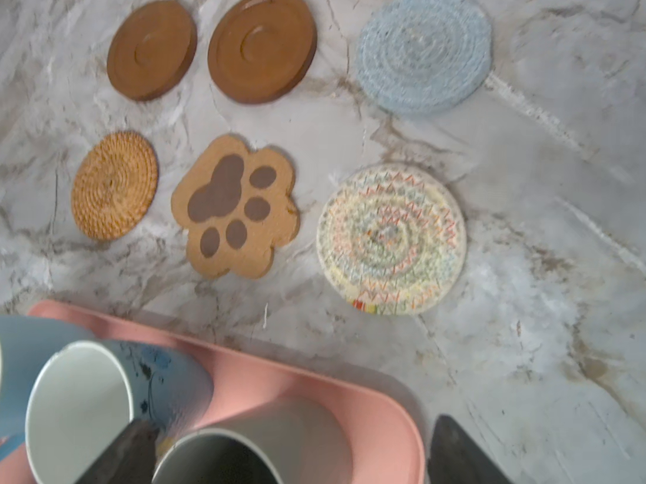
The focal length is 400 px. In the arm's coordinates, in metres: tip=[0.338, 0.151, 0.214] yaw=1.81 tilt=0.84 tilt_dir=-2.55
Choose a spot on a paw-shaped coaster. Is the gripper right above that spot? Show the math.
Paw-shaped coaster: pixel (231, 202)
Spot straight below the gripper: (396, 383)
Offset right in the picture ≈ -0.128 m
Offset up in the picture ≈ 0.132 m
Picture right, in the arm's axes = (cos(yaw), sin(yaw)) = (cos(1.81), sin(1.81)) = (-0.237, 0.972)
Picture up, in the arm's axes = (-sin(yaw), cos(yaw)) = (-0.972, -0.237)
Move = offset right × picture right + offset up × picture up = -0.128 × (-0.237, 0.972) + 0.132 × (-0.972, -0.237) = (-0.098, -0.156) m
Target = tip + move = (0.338, 0.151) + (-0.098, -0.156) = (0.240, -0.005) m
Length of the move = √((-0.098)² + (-0.156)²) = 0.184 m
Lined up (within 0.02 m)? 0.184 ≥ 0.02, so no
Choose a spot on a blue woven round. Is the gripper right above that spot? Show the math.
Blue woven round: pixel (427, 35)
Spot straight below the gripper: (396, 383)
Offset right in the picture ≈ 0.043 m
Offset up in the picture ≈ 0.243 m
Picture right, in the arm's axes = (cos(yaw), sin(yaw)) = (cos(1.81), sin(1.81)) = (-0.237, 0.972)
Picture up, in the arm's axes = (-sin(yaw), cos(yaw)) = (-0.972, -0.237)
Move = offset right × picture right + offset up × picture up = 0.043 × (-0.237, 0.972) + 0.243 × (-0.972, -0.237) = (-0.246, -0.016) m
Target = tip + move = (0.338, 0.151) + (-0.246, -0.016) = (0.092, 0.135) m
Length of the move = √((-0.246)² + (-0.016)²) = 0.247 m
Lined up (within 0.02 m)? 0.247 ≥ 0.02, so no
